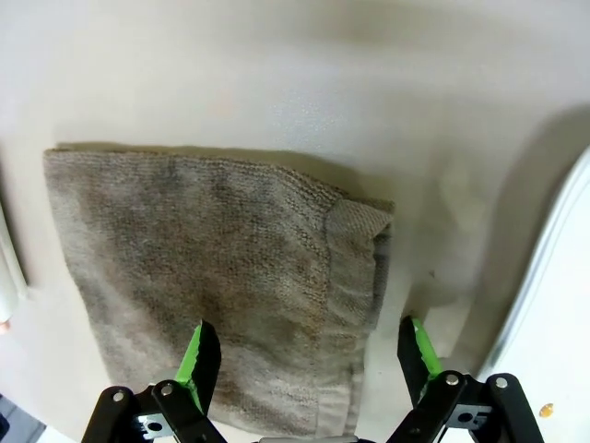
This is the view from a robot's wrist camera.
is the spot at <72, 129> nearer to camera compared to the spot at <67, 321>
yep

From the viewpoint of this shot, is the spot at <355, 101> under 25 centimeters away?
yep

How far does the spot at <260, 178> lie from the point of view of this shot in cm?
approximately 12 centimeters

Estimate how far from the lens the spot at <206, 247> is. In cm, please.
approximately 13 centimeters

